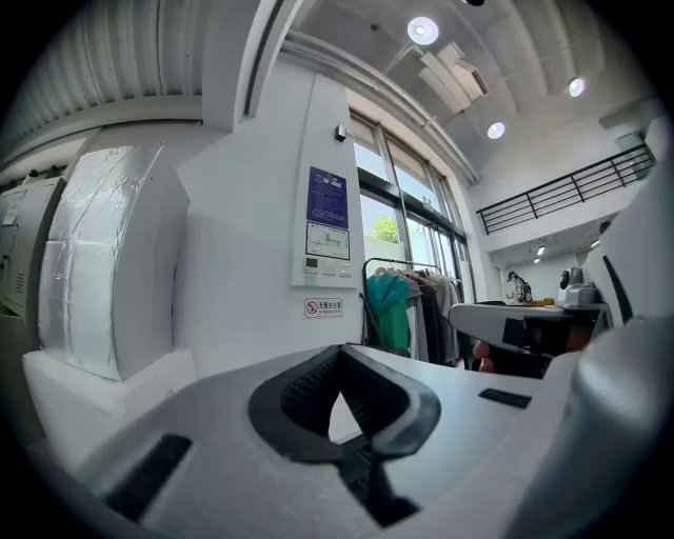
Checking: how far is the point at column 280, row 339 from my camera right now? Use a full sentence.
As far as I can tell, the point at column 280, row 339 is 75.4 cm from the camera.
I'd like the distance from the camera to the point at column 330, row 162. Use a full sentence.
The camera sees the point at column 330, row 162 at a depth of 113.0 cm.
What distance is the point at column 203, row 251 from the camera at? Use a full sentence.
In this image, the depth of the point at column 203, row 251 is roughly 64.2 cm.
